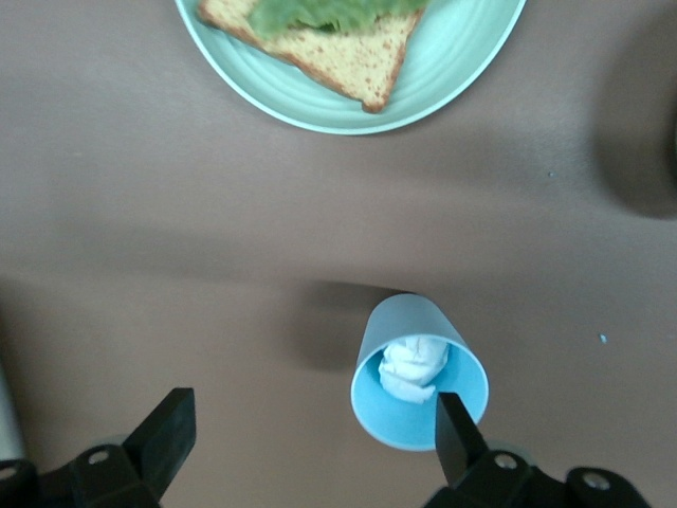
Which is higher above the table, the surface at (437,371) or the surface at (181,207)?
The surface at (437,371)
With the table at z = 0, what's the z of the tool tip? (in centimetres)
About 14.3cm
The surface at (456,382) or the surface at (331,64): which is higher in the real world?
The surface at (456,382)
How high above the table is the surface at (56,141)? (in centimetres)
About 0.0cm
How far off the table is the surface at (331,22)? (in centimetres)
About 3.8cm
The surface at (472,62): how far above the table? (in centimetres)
About 2.1cm
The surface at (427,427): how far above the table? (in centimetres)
About 6.3cm
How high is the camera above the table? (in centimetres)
About 27.9cm
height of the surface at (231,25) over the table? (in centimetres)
About 2.8cm
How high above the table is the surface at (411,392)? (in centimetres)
About 4.4cm
